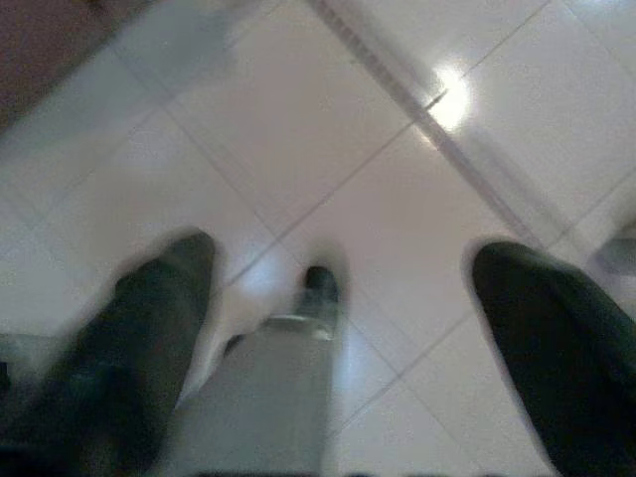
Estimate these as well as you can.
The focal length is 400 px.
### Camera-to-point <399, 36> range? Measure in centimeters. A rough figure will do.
By my estimate, point <399, 36> is 62cm from the camera.

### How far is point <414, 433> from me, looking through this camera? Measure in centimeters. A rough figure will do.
By my estimate, point <414, 433> is 64cm from the camera.

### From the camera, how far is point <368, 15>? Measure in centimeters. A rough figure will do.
Looking through the camera, point <368, 15> is about 62cm away.

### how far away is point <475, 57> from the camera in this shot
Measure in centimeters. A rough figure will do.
From where the picture was taken, point <475, 57> is about 62cm away.

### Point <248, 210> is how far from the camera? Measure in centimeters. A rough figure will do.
The range from the camera to point <248, 210> is 65cm.

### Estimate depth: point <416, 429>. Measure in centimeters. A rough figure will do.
In camera coordinates, point <416, 429> has a depth of 64cm.

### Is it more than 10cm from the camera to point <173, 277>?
No.

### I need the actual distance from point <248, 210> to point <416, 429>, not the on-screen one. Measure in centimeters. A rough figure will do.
The vector from point <248, 210> to point <416, 429> has a length of 45cm.

